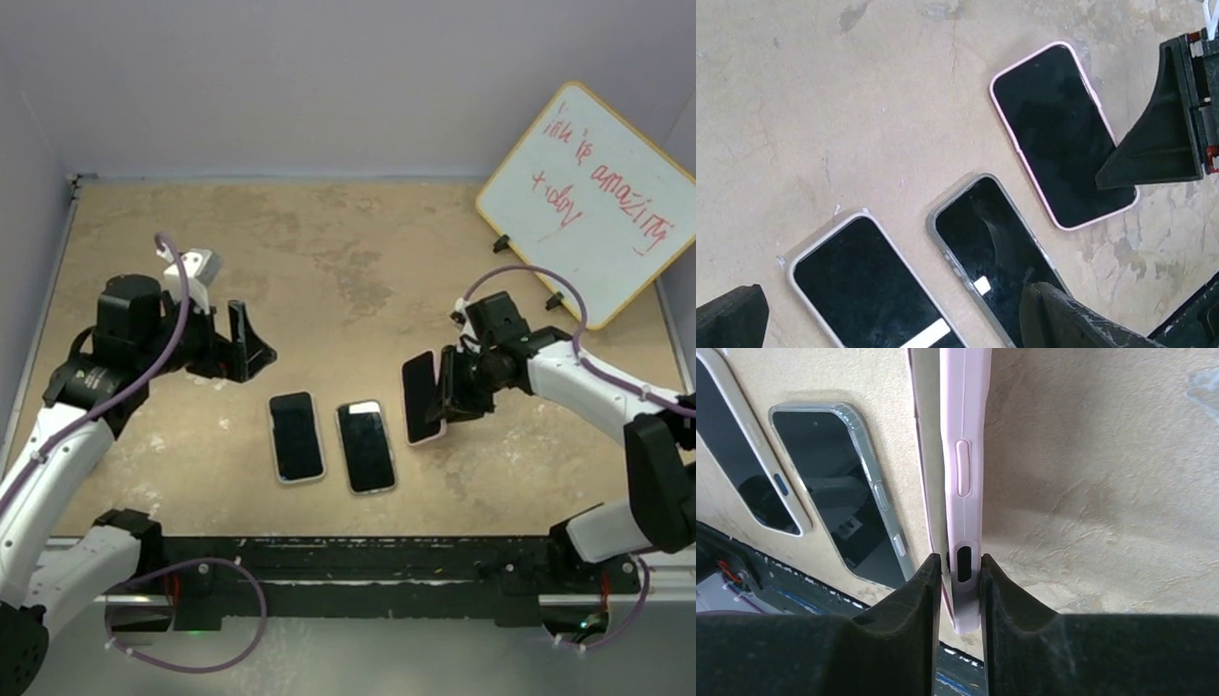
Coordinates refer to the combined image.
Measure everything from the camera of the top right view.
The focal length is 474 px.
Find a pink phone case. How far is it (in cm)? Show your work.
Position in the image: (1056, 134)
Opposite edges: (1023, 58), (1104, 218)
Size in the image = √((1104 - 1023)² + (218 - 58)²) = 179 px
Physical size ≈ 16.6 cm
Distance = focal length · physical size / size in the image = 474 · 16.6 / 179 = 44.0 cm
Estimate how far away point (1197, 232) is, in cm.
50.8
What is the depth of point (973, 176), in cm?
39.4
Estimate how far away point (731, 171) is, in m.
0.314
